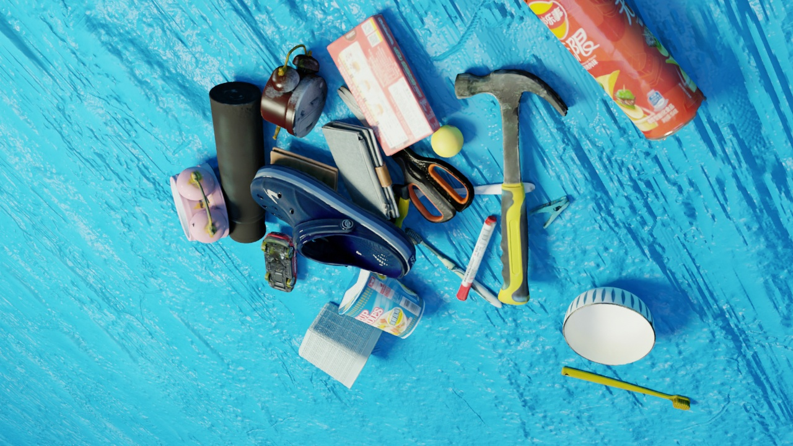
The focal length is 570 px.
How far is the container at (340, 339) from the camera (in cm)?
97.6
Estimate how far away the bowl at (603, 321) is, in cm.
77.7
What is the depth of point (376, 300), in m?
0.835
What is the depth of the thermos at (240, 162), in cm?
83.1
